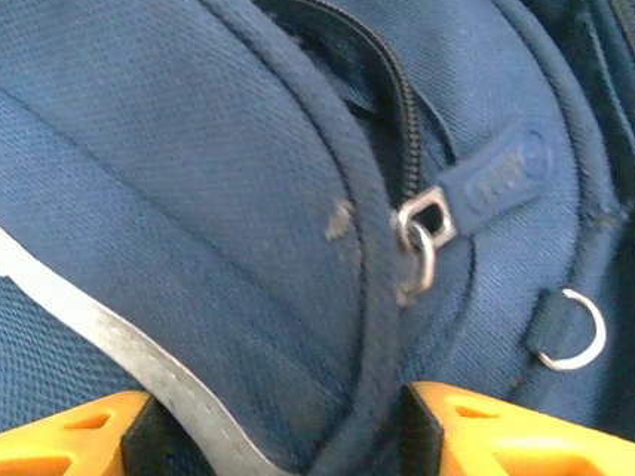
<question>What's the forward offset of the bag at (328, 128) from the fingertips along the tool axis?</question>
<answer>Close to 7 millimeters.</answer>
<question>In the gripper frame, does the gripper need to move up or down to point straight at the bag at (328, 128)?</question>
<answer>Shift up.</answer>
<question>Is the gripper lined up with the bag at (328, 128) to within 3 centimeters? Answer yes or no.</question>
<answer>no</answer>
